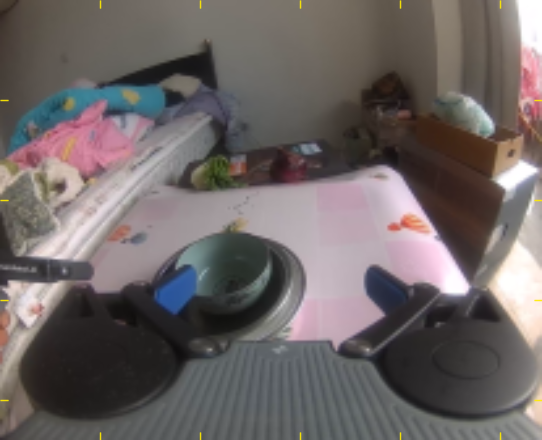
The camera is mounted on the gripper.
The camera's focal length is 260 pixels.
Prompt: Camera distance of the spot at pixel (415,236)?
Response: 38.3 cm.

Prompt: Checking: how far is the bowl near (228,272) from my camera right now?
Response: 34.6 cm.

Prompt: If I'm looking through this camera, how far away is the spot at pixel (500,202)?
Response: 59.0 cm.

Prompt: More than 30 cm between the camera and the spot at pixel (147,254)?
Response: Yes.

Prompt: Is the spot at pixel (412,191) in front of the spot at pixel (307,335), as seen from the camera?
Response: No.

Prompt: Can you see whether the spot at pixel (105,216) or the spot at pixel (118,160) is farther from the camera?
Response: The spot at pixel (118,160).

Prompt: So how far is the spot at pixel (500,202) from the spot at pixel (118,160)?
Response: 131.3 cm.

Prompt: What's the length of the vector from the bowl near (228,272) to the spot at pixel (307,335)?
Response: 13.3 cm.

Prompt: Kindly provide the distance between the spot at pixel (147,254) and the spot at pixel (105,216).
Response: 31.6 cm.

